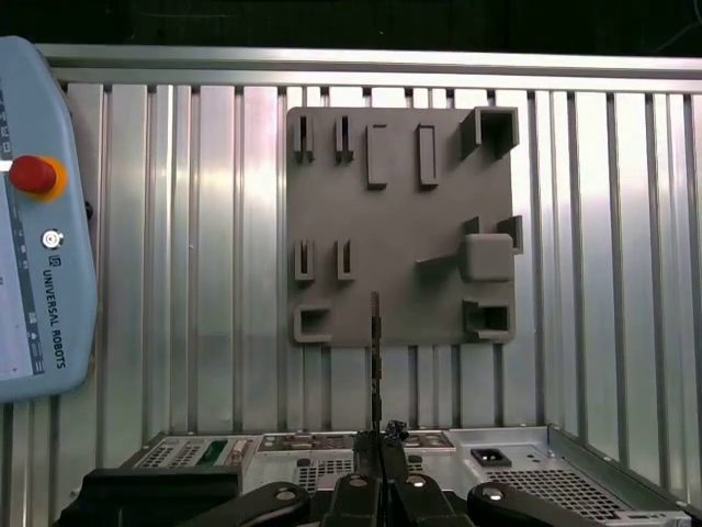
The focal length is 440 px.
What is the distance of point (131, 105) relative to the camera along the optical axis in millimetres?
391

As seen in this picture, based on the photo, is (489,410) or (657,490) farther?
(489,410)

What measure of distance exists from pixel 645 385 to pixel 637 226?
151 mm

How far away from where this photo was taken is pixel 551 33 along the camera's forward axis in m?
1.264

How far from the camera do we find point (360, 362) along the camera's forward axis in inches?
15.43

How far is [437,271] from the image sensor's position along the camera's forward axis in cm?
39.3

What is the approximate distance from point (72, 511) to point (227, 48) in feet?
1.229

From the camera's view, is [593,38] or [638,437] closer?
[638,437]

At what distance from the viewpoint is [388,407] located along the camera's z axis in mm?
392

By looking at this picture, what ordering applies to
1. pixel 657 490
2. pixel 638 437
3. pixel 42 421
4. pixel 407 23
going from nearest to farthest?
1. pixel 657 490
2. pixel 42 421
3. pixel 638 437
4. pixel 407 23

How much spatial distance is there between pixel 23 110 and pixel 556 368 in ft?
1.671

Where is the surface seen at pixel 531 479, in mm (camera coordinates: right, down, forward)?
(133, 153, 314)

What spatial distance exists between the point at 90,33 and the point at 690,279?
4.729ft

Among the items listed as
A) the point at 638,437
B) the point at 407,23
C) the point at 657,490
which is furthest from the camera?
the point at 407,23

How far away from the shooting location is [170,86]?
395 millimetres

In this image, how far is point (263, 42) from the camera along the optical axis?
1.197 metres

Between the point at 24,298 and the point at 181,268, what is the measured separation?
0.122 metres

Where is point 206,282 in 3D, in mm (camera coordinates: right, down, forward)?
(-128, 12, 389)

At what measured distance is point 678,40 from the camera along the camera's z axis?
1.297m

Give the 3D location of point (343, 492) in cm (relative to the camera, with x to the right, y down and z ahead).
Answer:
(-0.1, 5.6, 10.8)

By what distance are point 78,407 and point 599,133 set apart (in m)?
0.542

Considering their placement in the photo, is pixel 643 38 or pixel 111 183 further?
pixel 643 38

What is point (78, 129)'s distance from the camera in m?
0.387
